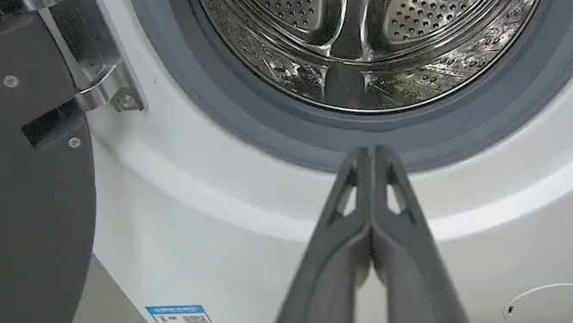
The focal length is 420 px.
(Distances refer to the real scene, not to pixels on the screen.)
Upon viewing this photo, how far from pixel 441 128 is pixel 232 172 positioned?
0.200 m

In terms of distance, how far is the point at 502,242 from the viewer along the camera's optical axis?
0.403 metres

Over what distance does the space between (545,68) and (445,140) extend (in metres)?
0.103

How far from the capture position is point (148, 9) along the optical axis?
0.318 metres

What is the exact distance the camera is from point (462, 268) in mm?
440

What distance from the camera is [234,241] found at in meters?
0.451

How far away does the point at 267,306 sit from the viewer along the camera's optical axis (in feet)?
1.739

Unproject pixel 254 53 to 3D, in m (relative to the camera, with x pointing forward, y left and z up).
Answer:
(0.427, 0.033, 0.107)

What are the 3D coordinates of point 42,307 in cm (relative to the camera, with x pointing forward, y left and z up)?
(34.6, 17.1, -10.3)

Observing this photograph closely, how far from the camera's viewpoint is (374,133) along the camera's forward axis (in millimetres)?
421

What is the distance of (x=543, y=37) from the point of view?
0.984 ft

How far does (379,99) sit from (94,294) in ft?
1.896

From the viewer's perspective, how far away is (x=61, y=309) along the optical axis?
0.362 metres

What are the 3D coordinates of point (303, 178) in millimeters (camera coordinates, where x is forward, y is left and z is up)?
(411, -15, -16)

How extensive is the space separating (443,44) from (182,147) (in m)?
0.264

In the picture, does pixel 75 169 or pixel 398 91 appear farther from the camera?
pixel 398 91

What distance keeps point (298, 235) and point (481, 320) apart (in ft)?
0.895

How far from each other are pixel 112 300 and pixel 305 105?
1.634 ft

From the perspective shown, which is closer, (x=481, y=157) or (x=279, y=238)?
(x=481, y=157)

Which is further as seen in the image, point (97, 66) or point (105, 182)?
point (105, 182)

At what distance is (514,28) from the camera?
336mm
